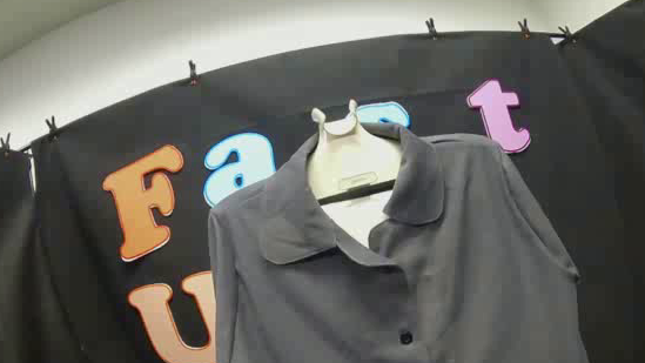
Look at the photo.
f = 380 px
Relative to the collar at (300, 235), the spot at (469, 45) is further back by 80.7 centimeters.
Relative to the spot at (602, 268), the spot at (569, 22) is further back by 32.9 centimeters.
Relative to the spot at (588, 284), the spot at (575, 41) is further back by 21.5 centimeters.
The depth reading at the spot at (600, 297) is 92.7 centimeters.
